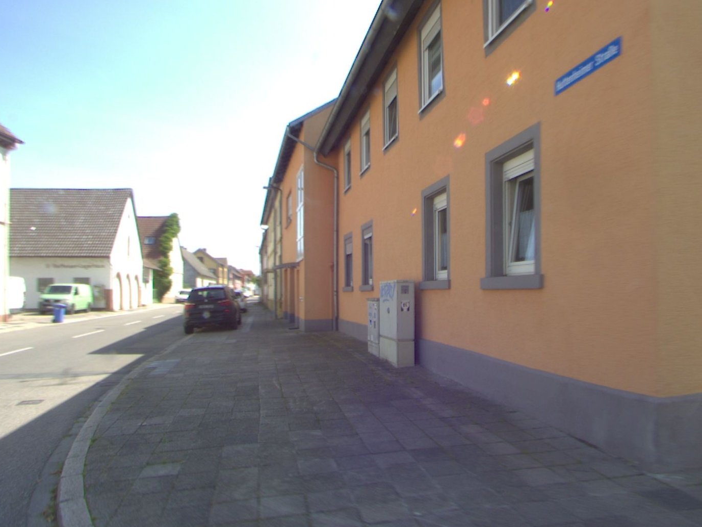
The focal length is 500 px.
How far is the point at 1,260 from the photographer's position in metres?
23.6

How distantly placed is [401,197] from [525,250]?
4.00 metres

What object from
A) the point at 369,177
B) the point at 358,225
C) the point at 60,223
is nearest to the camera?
the point at 369,177

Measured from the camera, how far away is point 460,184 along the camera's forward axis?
715cm

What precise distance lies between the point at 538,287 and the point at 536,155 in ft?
4.47

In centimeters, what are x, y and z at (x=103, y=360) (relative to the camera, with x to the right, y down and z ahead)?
(-563, 213, 1146)

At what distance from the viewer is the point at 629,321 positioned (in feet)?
13.0

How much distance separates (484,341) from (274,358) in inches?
196

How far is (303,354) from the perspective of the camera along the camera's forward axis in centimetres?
1051

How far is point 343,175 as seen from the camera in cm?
1566

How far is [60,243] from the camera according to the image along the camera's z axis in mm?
38176

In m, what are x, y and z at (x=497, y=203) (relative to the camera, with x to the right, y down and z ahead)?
(1.83, -0.71, 6.23)

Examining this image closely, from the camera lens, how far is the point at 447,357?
7.35m

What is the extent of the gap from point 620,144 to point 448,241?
3571 millimetres

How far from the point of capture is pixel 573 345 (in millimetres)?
4576

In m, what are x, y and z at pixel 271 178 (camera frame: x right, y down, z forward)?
(-3.85, -3.99, 24.78)

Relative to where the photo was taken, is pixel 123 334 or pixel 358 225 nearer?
pixel 358 225

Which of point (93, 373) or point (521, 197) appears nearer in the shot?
point (521, 197)

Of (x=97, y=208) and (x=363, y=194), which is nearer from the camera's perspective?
(x=363, y=194)

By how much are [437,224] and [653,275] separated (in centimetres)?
492

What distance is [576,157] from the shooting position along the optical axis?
4.60m

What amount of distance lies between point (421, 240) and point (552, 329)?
4.08m

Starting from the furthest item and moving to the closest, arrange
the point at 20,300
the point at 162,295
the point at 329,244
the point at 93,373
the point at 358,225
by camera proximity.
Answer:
the point at 162,295 → the point at 20,300 → the point at 329,244 → the point at 358,225 → the point at 93,373
